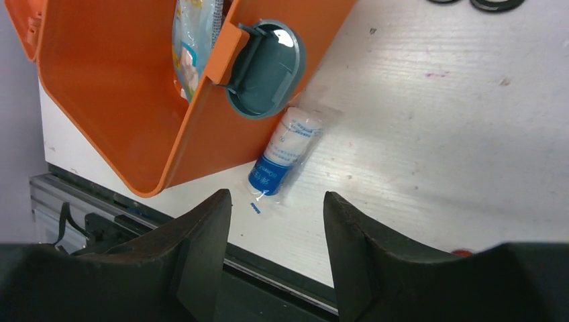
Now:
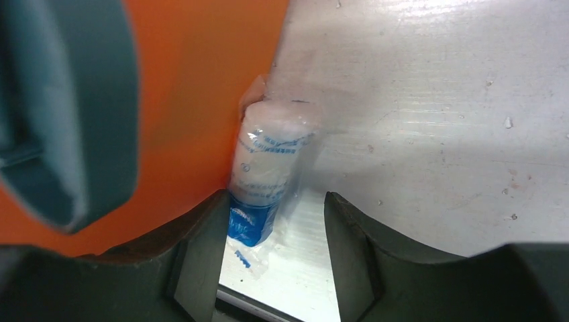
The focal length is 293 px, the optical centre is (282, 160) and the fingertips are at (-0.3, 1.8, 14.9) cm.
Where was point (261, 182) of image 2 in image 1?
[287, 150]
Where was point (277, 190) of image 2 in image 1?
[294, 158]
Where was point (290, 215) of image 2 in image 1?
[294, 181]
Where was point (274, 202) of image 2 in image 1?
[291, 166]
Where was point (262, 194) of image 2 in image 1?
[285, 158]
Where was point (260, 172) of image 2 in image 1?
[288, 144]
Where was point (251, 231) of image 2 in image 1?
[271, 183]
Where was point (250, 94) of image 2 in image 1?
[290, 101]
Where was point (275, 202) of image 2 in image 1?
[291, 165]
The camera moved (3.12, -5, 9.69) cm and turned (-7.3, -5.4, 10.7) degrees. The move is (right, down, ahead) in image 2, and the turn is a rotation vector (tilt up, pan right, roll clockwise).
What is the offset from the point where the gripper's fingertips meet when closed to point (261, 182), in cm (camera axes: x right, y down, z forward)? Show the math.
Same point in image 1: (287, 150)
Lens distortion: small
With the camera's turn undone = (287, 150) rotated by (7.3, 5.4, -10.7) degrees = (309, 109)
Shift in y = 109 - 182 = -73 px
Pixels from centre = 109 - 160 = -51 px
Depth = (focal length * move down - pixels from centre * move ahead) / shift = (293 * (-5) - (-51) * 9.69) / (-73) = (-1465 - (-494.19)) / (-73) = -970.81 / (-73) = 13.3 cm
Right of the camera = (x - centre x) * depth / focal length = (261 - 282) * 13.3 / 293 = -1.0 cm
Down from the camera = (y - centre y) * depth / focal length = (182 - 160) * 13.3 / 293 = 1.0 cm
Offset = (right, down, depth) - fingertips = (-1.0, 1.0, 13.3) - (-0.3, 1.8, 14.9) = (-0.7, -0.8, -1.6) cm
Would the fingertips close on that exact spot? no
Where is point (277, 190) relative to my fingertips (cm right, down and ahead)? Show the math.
Same point in image 1: (294, 158)
Lens distortion: small
With the camera's turn undone = (294, 158) rotated by (7.3, 5.4, -10.7) degrees = (318, 116)
Shift in y = 116 - 190 = -74 px
Pixels from centre = 116 - 160 = -44 px
Depth = (focal length * move down - pixels from centre * move ahead) / shift = (293 * (-5) - (-44) * 9.69) / (-74) = (-1465 - (-426.36)) / (-74) = -1038.64 / (-74) = 14.0 cm
Right of the camera = (x - centre x) * depth / focal length = (277 - 282) * 14.0 / 293 = -0.2 cm
Down from the camera = (y - centre y) * depth / focal length = (190 - 160) * 14.0 / 293 = 1.4 cm
Offset = (right, down, depth) - fingertips = (-0.2, 1.4, 14.0) - (-0.3, 1.8, 14.9) = (0.1, -0.4, -0.9) cm
Would the fingertips close on that exact spot? maybe
